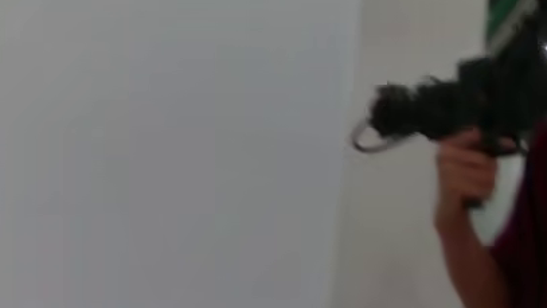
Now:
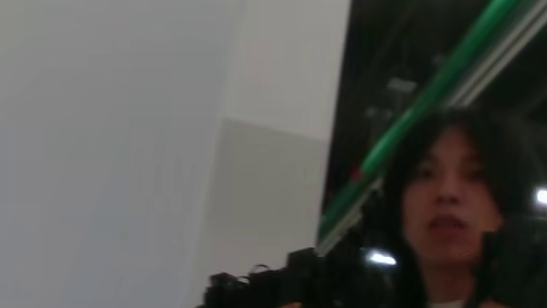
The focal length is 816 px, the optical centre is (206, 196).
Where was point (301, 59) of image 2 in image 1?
out of view
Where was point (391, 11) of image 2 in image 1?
out of view
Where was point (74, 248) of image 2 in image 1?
[229, 79]
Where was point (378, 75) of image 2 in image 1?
out of view
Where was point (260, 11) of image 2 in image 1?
out of view
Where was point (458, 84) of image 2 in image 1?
out of view
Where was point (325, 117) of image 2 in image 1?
out of view
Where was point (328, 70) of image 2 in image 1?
out of view
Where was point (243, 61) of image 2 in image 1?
out of view
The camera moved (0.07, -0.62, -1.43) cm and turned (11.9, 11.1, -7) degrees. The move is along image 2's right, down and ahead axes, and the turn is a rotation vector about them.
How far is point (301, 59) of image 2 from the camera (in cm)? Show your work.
In image 1: out of view, so can't triangulate
Depth: about 231.1 cm
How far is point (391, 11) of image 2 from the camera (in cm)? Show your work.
In image 1: out of view, so can't triangulate
Depth: about 488.0 cm
